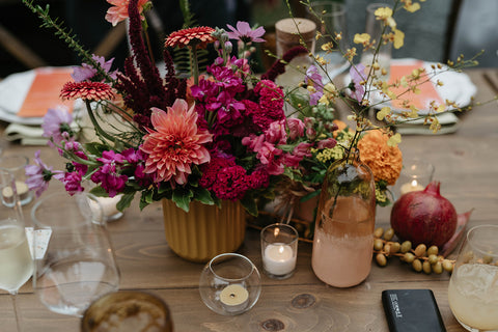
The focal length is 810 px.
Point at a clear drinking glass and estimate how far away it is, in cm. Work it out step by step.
Pixel: (73, 253)
Edge pixels: (65, 192), (78, 315)
Size in pixels = √((78 - 65)² + (315 - 192)²) = 124 px
Actual size ≈ 14.1 cm
Depth = focal length · actual size / size in pixels = 810 · 14.1 / 124 = 92.1 cm
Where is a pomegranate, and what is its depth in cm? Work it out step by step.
Pixel: (424, 217)
Edge pixels: (391, 214), (457, 220)
Size in pixels = √((457 - 391)² + (220 - 214)²) = 66 px
Actual size ≈ 9.1 cm
Depth = focal length · actual size / size in pixels = 810 · 9.1 / 66 = 111.7 cm
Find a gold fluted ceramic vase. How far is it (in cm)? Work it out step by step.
Pixel: (203, 229)
Edge pixels: (164, 229), (245, 227)
Size in pixels = √((245 - 164)² + (229 - 227)²) = 81 px
Actual size ≈ 10.9 cm
Depth = focal length · actual size / size in pixels = 810 · 10.9 / 81 = 109.0 cm
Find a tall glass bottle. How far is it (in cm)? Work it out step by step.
Pixel: (344, 223)
Edge pixels: (338, 286), (352, 151)
Size in pixels = √((352 - 338)² + (286 - 151)²) = 136 px
Actual size ≈ 17.6 cm
Depth = focal length · actual size / size in pixels = 810 · 17.6 / 136 = 104.8 cm
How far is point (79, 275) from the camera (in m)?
0.919
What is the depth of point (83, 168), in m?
1.011
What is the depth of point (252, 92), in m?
1.025
